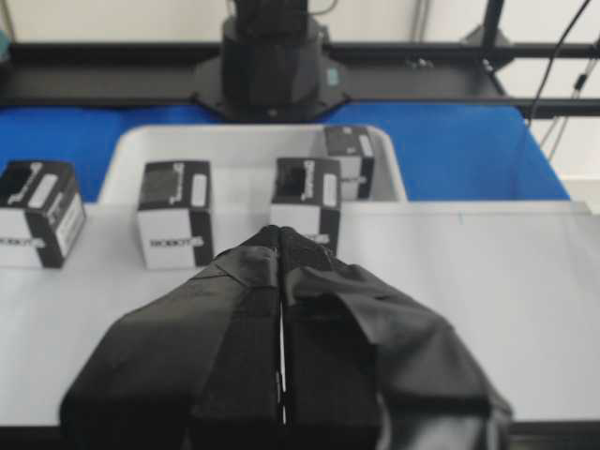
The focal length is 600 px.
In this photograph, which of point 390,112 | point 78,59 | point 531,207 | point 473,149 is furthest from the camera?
point 78,59

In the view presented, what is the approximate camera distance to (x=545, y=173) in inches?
25.41

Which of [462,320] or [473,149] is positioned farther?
[473,149]

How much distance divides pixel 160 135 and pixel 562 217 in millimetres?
403

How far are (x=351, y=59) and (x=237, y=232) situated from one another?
19.34 inches

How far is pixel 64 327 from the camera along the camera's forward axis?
38.8 centimetres

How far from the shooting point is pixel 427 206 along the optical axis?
1.591 feet

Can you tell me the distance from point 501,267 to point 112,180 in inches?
14.06

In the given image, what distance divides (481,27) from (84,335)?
0.73m

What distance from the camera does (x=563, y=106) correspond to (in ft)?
2.49

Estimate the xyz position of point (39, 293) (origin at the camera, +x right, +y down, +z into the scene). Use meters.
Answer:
(-0.172, 0.050, 0.410)

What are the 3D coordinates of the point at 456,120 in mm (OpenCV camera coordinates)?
(204, -123, 727)

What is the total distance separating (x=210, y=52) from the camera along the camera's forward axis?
863mm

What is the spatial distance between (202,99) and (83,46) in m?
0.25

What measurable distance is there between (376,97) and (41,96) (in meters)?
0.42

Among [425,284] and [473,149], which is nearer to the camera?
[425,284]

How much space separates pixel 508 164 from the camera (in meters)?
0.66

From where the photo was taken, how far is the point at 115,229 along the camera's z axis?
459mm

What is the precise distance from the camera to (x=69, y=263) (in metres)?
0.43

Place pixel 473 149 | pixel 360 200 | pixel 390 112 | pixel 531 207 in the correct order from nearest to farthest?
pixel 531 207 → pixel 360 200 → pixel 473 149 → pixel 390 112

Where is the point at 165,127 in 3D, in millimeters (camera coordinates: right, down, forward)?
(-134, -102, 646)

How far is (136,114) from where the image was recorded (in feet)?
2.40
